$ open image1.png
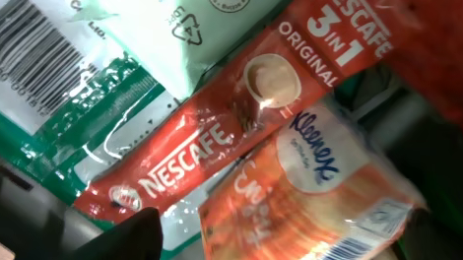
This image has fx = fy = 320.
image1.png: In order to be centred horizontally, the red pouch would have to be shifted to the left.
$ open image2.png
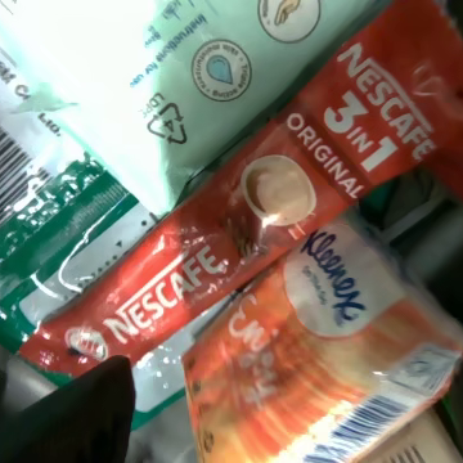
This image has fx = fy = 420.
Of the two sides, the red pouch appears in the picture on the right.
